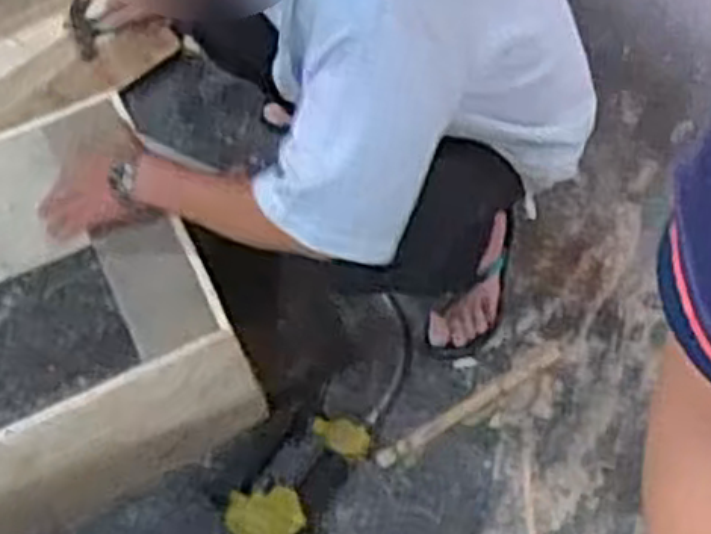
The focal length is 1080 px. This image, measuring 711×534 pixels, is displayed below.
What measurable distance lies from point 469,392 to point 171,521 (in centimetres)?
39.2

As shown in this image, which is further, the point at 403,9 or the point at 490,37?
the point at 490,37

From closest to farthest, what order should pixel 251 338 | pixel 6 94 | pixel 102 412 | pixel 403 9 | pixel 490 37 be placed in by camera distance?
pixel 403 9
pixel 490 37
pixel 102 412
pixel 251 338
pixel 6 94

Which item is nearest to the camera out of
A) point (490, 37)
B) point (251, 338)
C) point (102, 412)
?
point (490, 37)

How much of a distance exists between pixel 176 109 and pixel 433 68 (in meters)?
0.641

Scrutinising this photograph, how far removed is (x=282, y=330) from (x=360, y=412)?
142mm

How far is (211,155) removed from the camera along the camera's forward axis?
1582 mm

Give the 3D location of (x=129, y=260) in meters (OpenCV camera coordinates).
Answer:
(-0.246, -0.008, 1.224)

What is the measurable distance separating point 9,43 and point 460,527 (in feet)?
3.143

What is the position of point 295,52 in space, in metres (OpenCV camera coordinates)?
(-0.063, -0.227, 1.149)

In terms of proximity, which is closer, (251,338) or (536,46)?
(536,46)

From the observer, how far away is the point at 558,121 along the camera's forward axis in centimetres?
123.9

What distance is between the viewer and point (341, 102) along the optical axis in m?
0.990

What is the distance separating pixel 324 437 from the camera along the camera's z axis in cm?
135.9

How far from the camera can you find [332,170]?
1019 millimetres

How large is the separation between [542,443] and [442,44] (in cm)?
56.6

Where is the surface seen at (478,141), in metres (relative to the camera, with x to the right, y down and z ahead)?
(0.142, -0.145, 1.238)

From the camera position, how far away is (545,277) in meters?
1.456

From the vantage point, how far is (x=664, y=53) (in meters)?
1.577

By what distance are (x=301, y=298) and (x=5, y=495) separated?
0.404m

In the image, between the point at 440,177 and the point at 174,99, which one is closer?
the point at 440,177

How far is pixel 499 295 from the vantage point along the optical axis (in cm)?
142.8

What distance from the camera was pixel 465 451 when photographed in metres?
1.361
